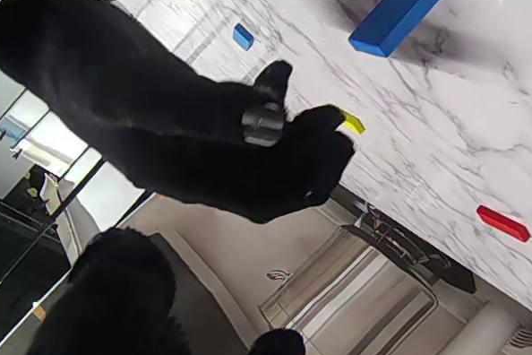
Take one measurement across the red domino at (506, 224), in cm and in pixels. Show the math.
True span ≈ 4.6 cm
Edge pixels: (477, 209), (529, 236)
Span in pixels = √((529 - 477)² + (236 - 209)²) = 59 px
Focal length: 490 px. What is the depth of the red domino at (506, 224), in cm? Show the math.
Depth = focal length · true span / span in pixels = 490 · 4.6 / 59 = 38.2 cm
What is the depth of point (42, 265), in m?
3.914
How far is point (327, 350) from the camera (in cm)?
82.1
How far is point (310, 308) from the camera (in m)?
0.884
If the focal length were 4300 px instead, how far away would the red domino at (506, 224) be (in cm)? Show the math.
Depth = focal length · true span / span in pixels = 4300 · 4.6 / 59 = 335.3 cm
